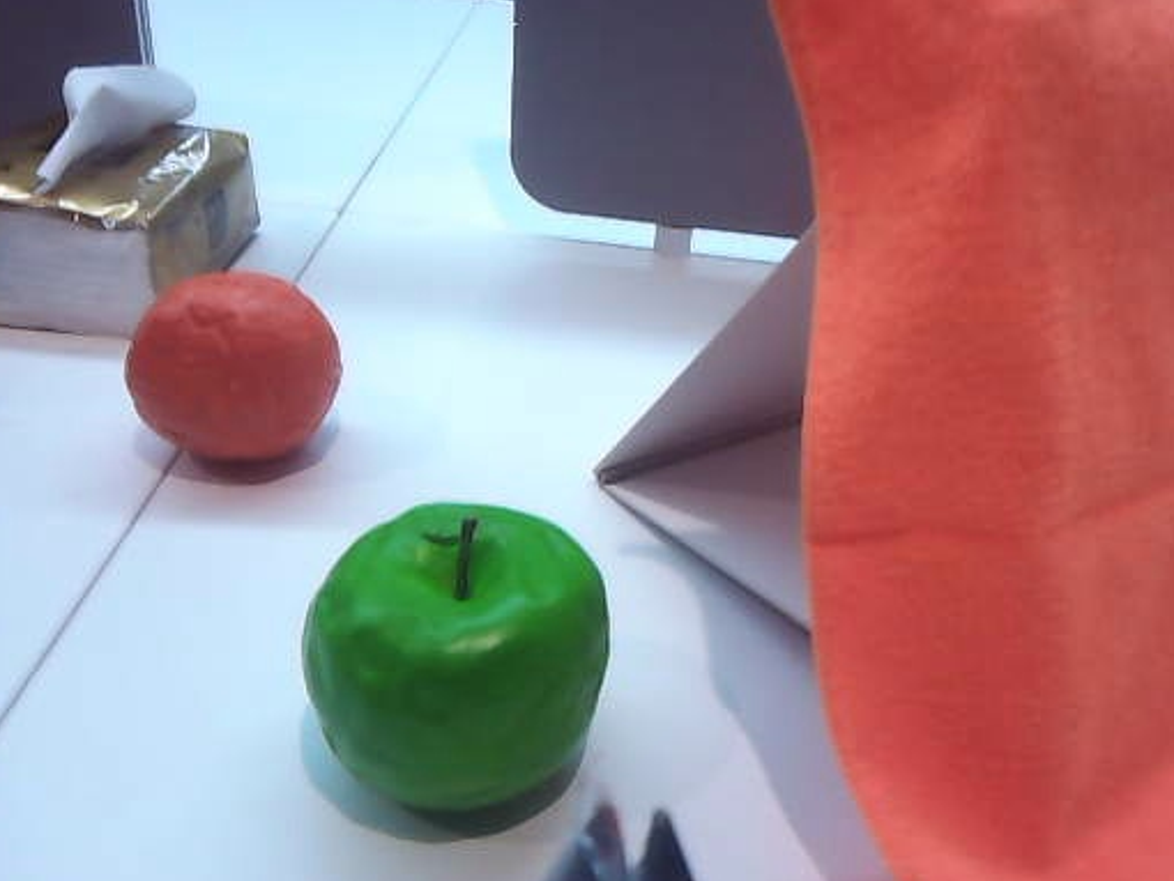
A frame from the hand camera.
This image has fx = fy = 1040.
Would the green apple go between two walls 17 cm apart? yes
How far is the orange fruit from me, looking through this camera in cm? 37.1 cm
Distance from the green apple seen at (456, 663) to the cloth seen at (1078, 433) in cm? 16.6 cm
